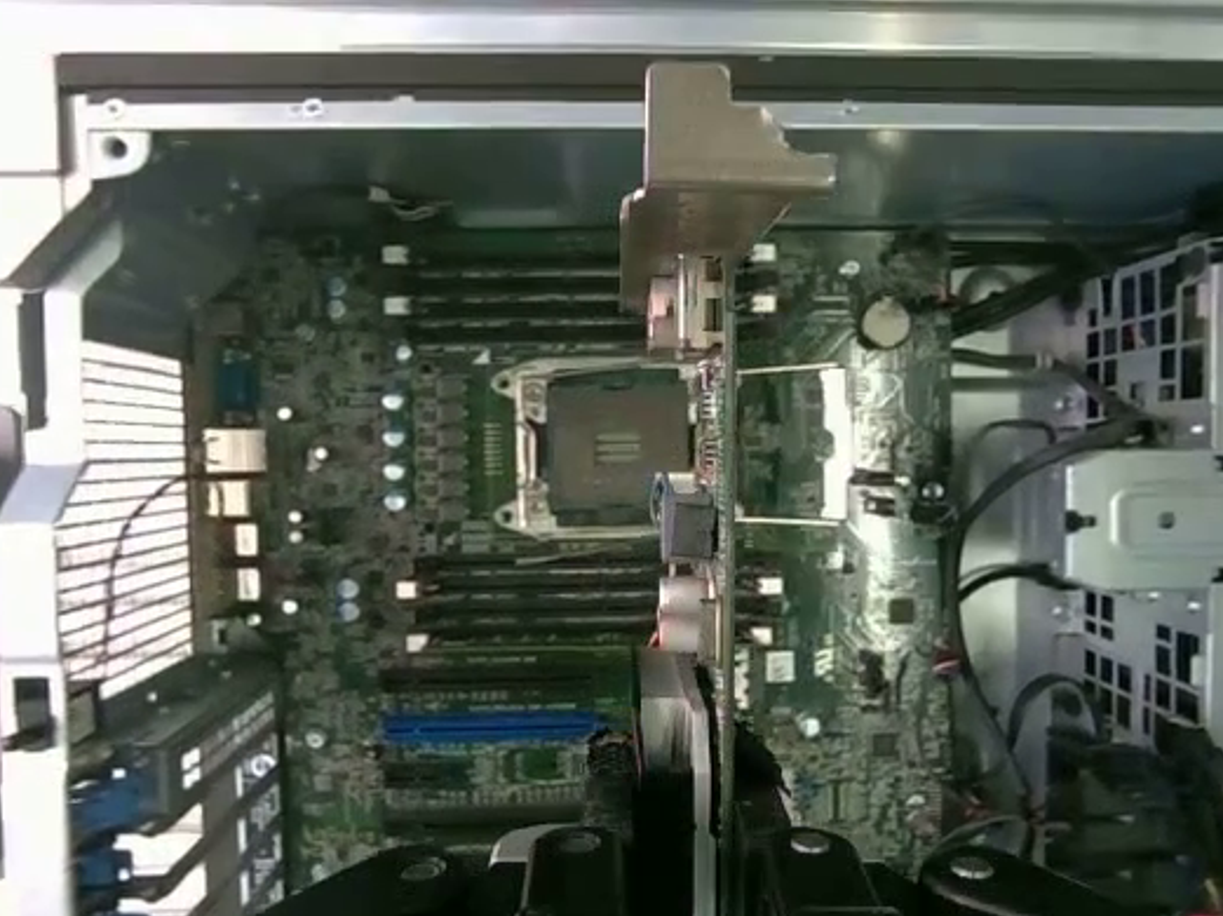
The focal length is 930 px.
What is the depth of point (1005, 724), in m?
0.407
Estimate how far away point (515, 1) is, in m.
0.397
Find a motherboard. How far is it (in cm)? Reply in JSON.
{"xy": [470, 416], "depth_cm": 38.5}
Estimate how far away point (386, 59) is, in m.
0.234
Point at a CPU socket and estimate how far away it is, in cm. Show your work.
Location: (602, 423)
Opposite edges: (593, 358), (593, 539)
Size in pixels = 539 - 358 = 181 px
Physical size ≈ 7.5 cm
Distance = focal length · physical size / size in pixels = 930 · 7.5 / 181 = 38.5 cm
